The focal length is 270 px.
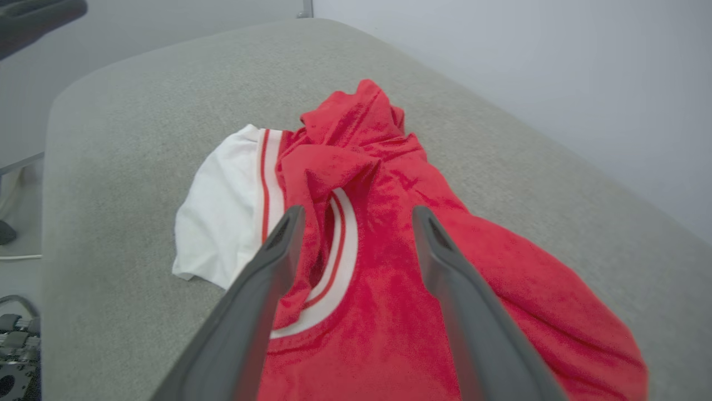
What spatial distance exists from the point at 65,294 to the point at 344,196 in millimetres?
218

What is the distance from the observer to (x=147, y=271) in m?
0.195

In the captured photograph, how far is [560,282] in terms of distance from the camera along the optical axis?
6.64 inches

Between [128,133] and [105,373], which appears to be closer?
[105,373]

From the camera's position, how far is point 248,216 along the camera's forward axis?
0.216 metres

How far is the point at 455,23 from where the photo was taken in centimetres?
49.3

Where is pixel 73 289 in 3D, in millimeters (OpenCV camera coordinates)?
(-206, 67, 188)

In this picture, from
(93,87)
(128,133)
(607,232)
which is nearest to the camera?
(607,232)

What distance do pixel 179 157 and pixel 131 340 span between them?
6.41 inches

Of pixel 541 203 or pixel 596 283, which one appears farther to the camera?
pixel 541 203

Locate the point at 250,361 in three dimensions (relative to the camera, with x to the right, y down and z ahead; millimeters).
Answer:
(-24, 38, 62)

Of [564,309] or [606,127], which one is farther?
[606,127]

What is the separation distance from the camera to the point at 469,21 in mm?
467

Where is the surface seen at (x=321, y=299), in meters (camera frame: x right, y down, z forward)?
(-0.023, 0.068, 0.183)

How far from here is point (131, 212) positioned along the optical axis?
0.738 feet

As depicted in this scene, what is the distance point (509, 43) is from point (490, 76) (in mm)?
60

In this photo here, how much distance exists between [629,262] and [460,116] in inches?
8.94

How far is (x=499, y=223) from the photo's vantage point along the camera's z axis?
0.232 m

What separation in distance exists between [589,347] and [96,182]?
0.412 meters

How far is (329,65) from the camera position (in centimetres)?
40.6

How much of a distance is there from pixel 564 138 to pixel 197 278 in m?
0.502

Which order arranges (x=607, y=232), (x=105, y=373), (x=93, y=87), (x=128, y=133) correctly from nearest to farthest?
(x=105, y=373)
(x=607, y=232)
(x=128, y=133)
(x=93, y=87)

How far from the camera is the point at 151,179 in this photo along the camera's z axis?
24.5 cm
